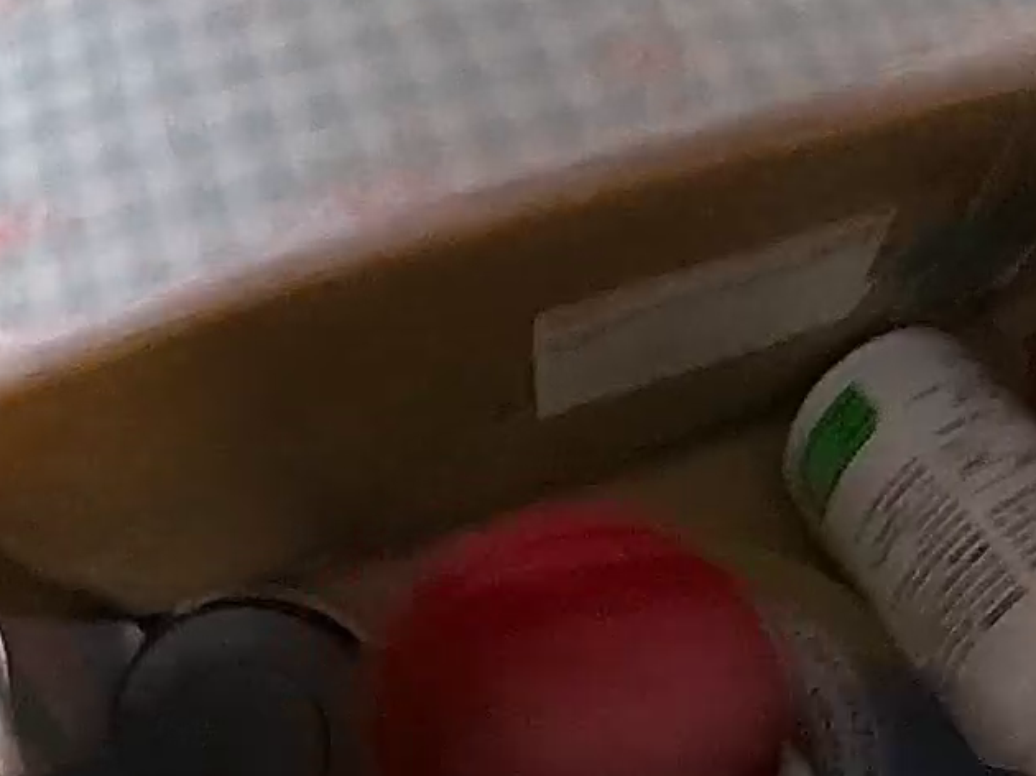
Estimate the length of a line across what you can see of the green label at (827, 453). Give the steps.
Actual size ≈ 2.2 cm
Edge pixels: (803, 492), (864, 395)
Size in pixels = sqrt((864 - 803)^2 + (492 - 395)^2) = 115 px
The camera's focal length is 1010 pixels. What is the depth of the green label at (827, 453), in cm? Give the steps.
Depth = focal length * actual size / size in pixels = 1010 * 2.2 / 115 = 19.3 cm
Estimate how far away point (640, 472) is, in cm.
20.6
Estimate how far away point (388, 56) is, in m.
0.236
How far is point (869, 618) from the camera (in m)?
0.177
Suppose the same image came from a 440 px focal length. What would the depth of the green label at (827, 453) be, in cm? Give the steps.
Depth = focal length * actual size / size in pixels = 440 * 2.2 / 115 = 8.4 cm
